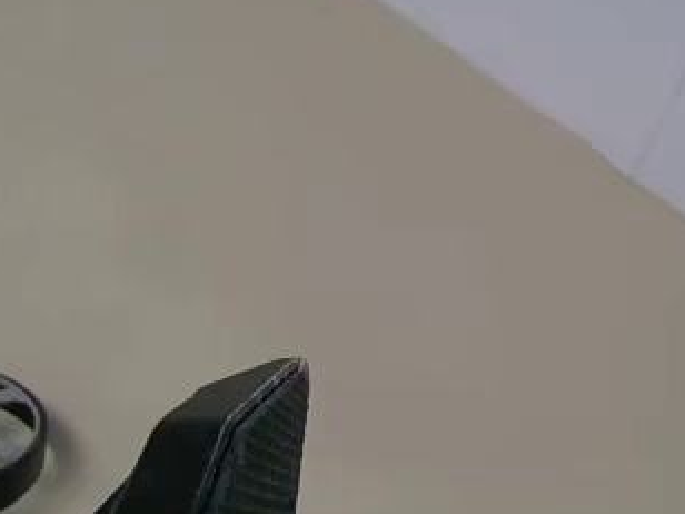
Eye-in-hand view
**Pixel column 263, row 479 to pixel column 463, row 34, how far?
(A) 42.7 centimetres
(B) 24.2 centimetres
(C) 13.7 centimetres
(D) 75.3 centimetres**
D

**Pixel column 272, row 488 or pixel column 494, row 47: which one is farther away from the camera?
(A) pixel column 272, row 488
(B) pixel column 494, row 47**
B

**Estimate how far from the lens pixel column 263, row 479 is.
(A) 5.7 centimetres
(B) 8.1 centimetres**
B

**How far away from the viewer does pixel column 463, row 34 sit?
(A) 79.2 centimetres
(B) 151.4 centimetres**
A

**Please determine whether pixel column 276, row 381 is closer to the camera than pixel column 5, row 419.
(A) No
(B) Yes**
B

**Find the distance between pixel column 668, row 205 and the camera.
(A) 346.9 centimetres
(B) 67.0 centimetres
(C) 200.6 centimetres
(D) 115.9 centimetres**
B

